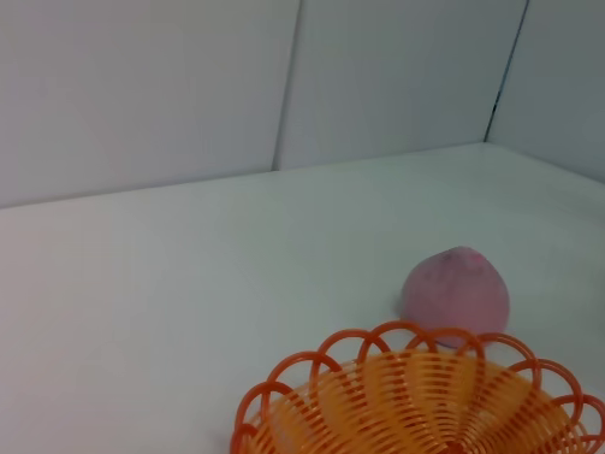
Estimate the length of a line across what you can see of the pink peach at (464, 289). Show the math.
Actual span ≈ 6.1 cm
Endpoints: (404, 283), (508, 294)
Apparent span = √((508 - 404)² + (294 - 283)²) = 105 px
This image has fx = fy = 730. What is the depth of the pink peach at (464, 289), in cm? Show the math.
Depth = focal length × actual span / apparent span = 730 × 6.1 / 105 = 42.4 cm
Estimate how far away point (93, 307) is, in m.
0.383
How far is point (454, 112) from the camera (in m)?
0.818
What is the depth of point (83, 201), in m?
0.500
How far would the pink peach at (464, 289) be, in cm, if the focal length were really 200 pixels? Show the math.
Depth = focal length × actual span / apparent span = 200 × 6.1 / 105 = 11.6 cm
